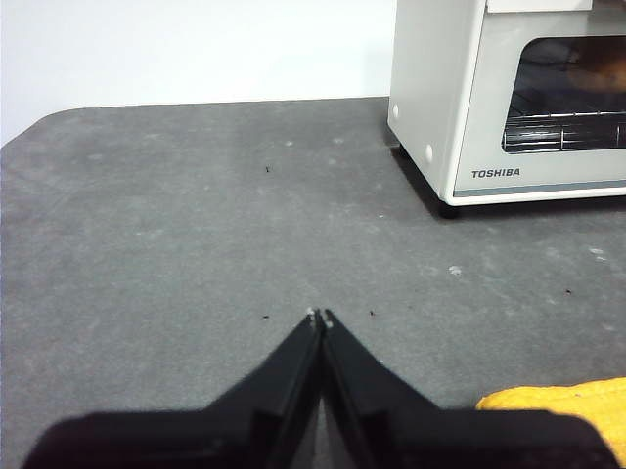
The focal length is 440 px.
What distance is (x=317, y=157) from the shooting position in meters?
0.539

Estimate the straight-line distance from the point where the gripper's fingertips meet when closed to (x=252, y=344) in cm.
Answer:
17.2

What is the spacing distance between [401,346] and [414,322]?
0.024 meters

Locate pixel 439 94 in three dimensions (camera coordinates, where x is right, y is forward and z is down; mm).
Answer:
(99, 372, -118)

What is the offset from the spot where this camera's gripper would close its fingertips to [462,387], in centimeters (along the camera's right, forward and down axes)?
(8.0, 13.3, 5.8)

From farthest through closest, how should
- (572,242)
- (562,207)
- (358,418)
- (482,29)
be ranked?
(562,207) > (572,242) > (482,29) > (358,418)

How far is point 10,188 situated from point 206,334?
336 mm

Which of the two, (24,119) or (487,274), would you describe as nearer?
(487,274)

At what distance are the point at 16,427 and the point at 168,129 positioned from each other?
46.5 centimetres

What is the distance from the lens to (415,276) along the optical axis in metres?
0.343

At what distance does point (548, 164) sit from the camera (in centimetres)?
37.3

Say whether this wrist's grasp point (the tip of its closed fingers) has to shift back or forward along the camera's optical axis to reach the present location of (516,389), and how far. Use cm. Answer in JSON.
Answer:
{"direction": "forward", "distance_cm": 8.8}

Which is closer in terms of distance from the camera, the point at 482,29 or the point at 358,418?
the point at 358,418

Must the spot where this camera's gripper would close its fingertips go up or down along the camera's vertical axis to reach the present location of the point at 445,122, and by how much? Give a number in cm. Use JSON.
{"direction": "up", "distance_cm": 12.2}

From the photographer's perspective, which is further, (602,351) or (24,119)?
(24,119)

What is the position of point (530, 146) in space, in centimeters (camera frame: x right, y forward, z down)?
(17.0, 36.2, -7.2)

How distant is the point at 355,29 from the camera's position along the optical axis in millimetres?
699

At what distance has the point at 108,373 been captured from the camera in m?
0.267

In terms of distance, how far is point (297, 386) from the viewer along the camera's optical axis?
0.086 meters

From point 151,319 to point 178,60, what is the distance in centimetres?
51.9

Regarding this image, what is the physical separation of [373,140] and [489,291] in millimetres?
312

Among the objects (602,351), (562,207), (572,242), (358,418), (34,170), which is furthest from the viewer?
(34,170)

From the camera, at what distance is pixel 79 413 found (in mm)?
244

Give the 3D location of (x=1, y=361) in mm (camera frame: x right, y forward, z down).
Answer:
(-198, 276, 78)

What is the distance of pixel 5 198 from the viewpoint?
45.4cm

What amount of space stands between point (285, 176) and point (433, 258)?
205mm

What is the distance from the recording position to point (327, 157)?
538 millimetres
